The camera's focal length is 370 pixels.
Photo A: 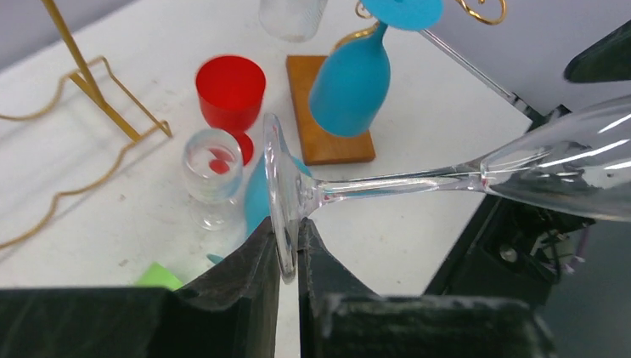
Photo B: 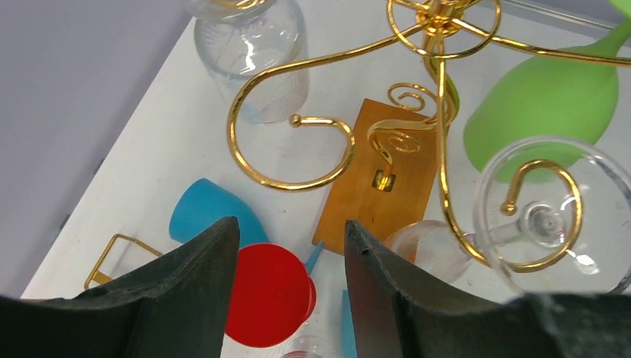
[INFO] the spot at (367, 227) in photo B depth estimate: 462mm
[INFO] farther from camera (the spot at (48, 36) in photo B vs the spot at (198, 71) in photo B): the spot at (198, 71) in photo B
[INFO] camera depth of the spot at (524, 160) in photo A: 156mm
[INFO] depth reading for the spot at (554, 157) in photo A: 151mm
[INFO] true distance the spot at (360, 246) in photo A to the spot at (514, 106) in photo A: 497mm
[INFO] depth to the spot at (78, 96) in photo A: 556mm
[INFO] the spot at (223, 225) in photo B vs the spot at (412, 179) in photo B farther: the spot at (412, 179) in photo B
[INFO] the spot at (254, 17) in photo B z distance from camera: 183mm
